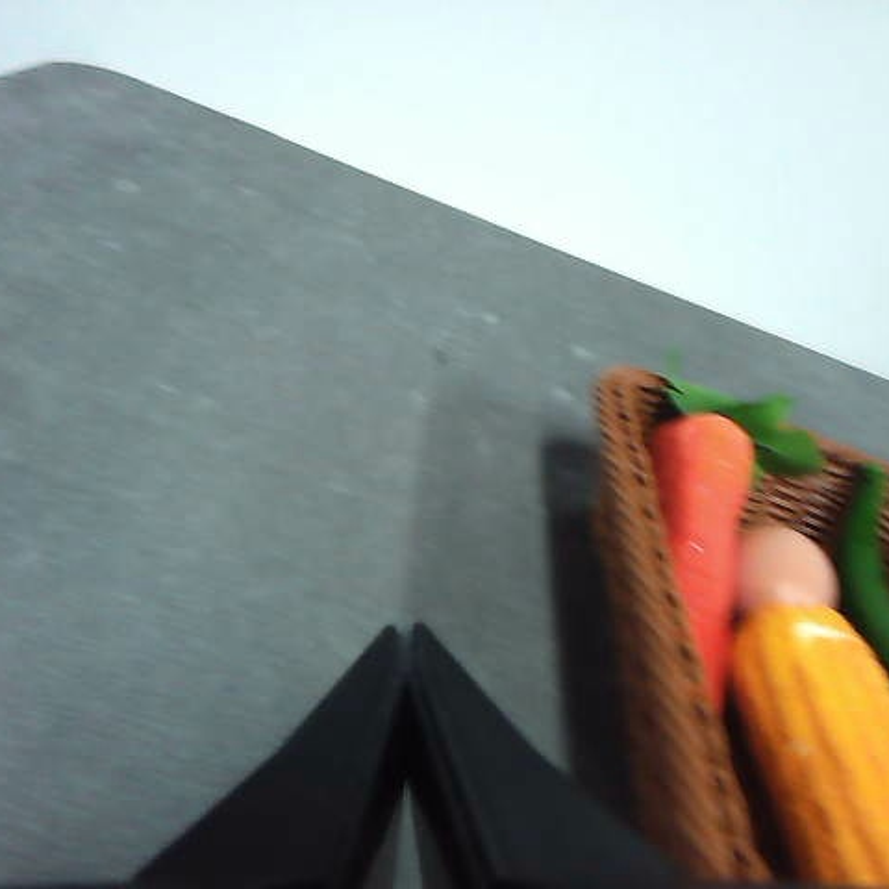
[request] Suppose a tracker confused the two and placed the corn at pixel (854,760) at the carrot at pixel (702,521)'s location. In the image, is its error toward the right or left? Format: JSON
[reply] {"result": "left"}
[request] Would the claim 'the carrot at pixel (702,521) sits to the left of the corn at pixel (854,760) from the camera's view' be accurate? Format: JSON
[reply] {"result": "yes"}
